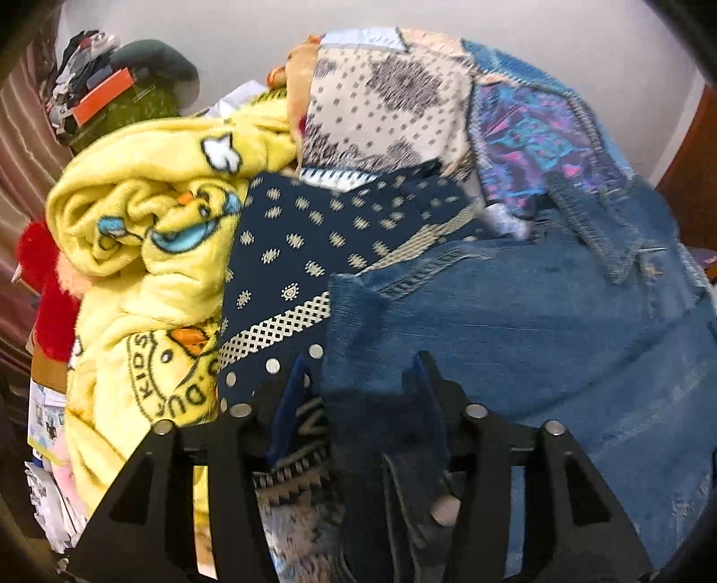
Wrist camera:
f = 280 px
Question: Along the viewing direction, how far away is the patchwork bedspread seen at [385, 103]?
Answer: Around 10.9 inches.

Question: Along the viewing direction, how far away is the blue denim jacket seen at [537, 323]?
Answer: Around 5.6 inches.

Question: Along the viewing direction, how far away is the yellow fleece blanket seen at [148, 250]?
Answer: Around 6.1 inches.

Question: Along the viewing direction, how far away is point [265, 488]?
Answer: Around 4.6 inches.

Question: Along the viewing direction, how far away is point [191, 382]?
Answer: Around 5.9 inches.

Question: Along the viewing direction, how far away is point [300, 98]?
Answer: Around 9.8 inches.

